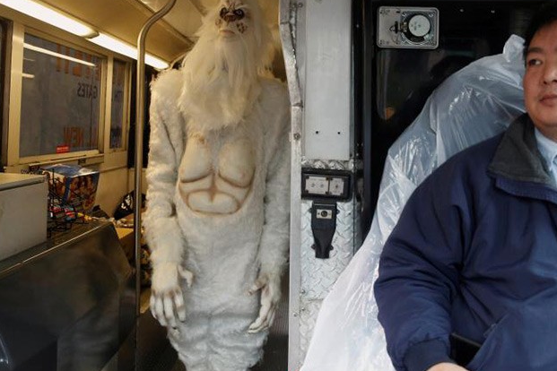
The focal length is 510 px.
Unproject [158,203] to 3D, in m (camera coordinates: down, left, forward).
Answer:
(0.10, 0.69, 2.92)

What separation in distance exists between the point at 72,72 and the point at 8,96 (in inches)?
43.8

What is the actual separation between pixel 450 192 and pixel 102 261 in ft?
6.35

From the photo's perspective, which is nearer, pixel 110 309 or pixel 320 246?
pixel 320 246

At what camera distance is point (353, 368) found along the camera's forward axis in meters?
1.48

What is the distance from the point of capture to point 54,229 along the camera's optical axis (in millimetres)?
2663

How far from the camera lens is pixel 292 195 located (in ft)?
6.09

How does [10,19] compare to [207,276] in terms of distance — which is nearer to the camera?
[207,276]

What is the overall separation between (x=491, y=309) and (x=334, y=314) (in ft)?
1.56

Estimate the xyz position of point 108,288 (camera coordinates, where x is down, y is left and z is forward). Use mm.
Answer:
(525, 873, 2635)

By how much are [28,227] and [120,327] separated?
85 cm

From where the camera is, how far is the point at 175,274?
275cm

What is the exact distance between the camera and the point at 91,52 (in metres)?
5.15

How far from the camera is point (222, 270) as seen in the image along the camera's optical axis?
2892 mm

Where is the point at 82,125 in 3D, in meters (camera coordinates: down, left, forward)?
(-0.60, 1.97, 5.11)

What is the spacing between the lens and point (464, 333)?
135 cm

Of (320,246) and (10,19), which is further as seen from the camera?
(10,19)

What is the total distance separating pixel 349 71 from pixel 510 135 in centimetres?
60

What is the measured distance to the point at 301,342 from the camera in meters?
1.85

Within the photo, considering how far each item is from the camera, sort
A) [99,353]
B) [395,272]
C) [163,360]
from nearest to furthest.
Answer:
[395,272] < [99,353] < [163,360]

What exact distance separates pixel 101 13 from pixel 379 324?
3.50m

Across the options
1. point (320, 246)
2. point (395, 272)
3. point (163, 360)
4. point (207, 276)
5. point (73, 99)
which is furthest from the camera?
point (73, 99)

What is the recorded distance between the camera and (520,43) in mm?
1660
